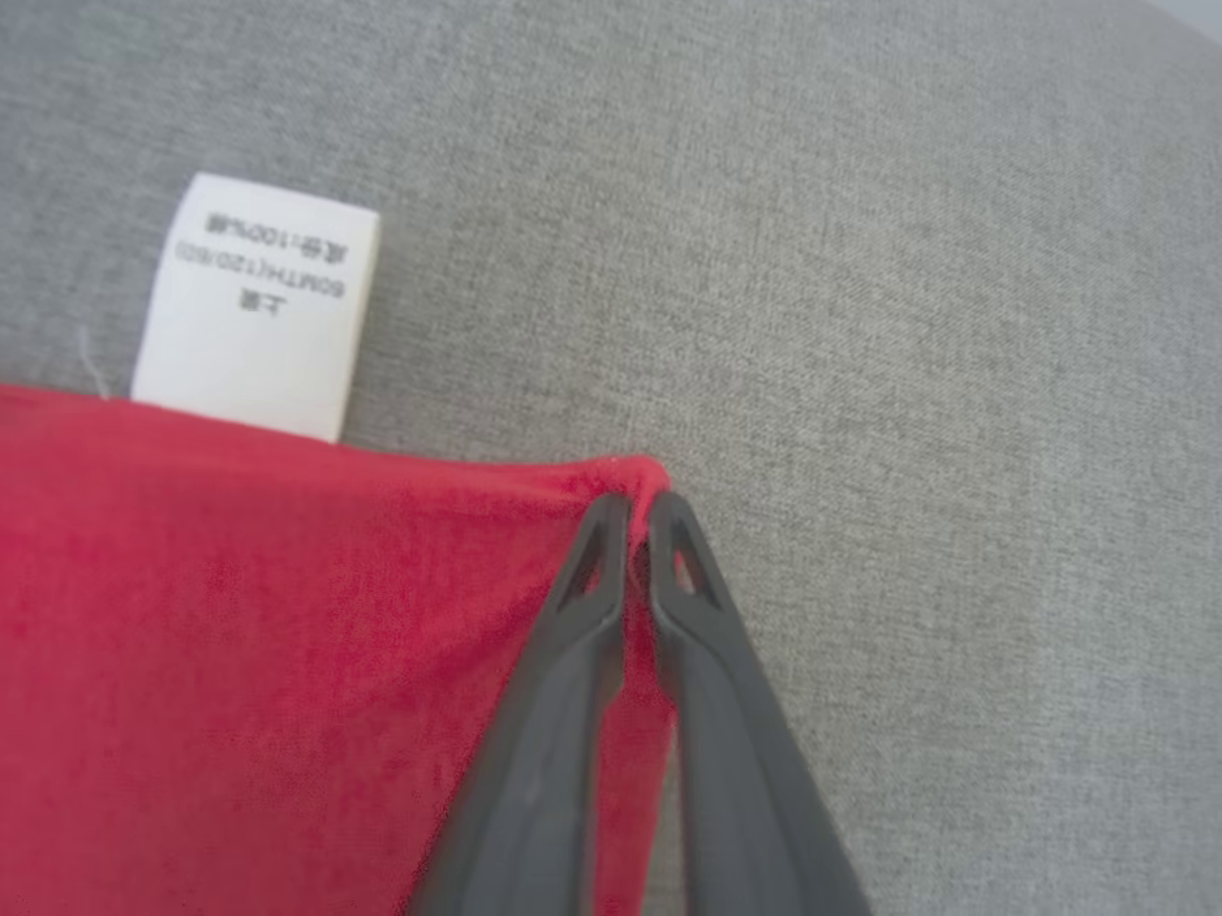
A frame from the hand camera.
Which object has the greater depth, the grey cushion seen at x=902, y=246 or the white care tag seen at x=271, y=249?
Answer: the grey cushion
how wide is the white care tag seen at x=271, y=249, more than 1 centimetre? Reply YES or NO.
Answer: YES
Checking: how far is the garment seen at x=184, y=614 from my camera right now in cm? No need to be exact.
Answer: approx. 8 centimetres
